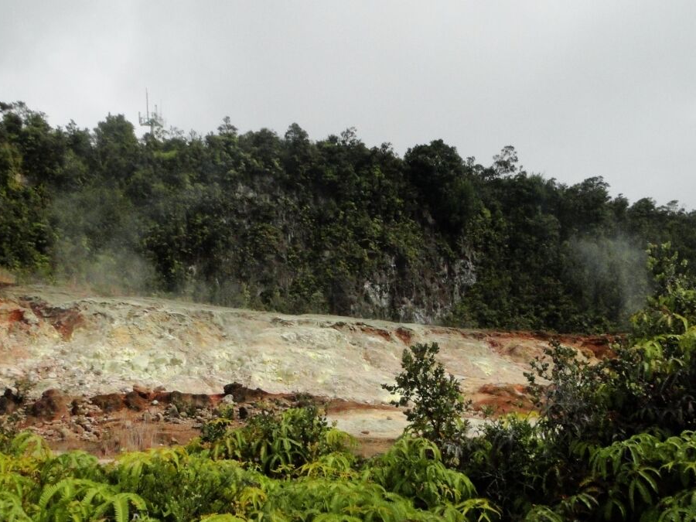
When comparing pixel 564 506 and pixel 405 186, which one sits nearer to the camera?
pixel 564 506

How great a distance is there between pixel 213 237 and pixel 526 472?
69.0 feet

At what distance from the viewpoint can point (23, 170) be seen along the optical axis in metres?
22.2

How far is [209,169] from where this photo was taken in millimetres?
26353

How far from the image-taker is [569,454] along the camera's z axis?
423 cm

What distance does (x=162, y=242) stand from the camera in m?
22.9

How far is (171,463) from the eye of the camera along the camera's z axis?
157 inches

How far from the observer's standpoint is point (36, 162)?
22.6 m

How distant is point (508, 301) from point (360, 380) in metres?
13.8

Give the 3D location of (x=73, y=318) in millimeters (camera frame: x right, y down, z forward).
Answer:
(-6524, 1358, 15082)

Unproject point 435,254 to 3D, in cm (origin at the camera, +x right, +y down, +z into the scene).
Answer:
(408, -29, 2926)

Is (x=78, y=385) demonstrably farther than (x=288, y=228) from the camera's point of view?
No

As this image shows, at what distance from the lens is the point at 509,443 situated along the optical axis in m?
4.43

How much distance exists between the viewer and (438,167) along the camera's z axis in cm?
3038

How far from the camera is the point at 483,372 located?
1885cm

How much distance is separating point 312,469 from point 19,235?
1805cm

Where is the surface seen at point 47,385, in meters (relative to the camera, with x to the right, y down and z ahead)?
(-6.00, 2.49, 12.70)

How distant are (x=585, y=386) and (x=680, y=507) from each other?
162 cm

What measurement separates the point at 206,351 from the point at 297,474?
11.6 m

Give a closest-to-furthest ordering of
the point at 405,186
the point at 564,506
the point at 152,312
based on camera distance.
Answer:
the point at 564,506, the point at 152,312, the point at 405,186

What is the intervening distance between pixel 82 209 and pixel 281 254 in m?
7.53

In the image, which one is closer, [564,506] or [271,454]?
[564,506]

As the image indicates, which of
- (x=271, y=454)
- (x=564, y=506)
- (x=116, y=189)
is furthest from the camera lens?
(x=116, y=189)
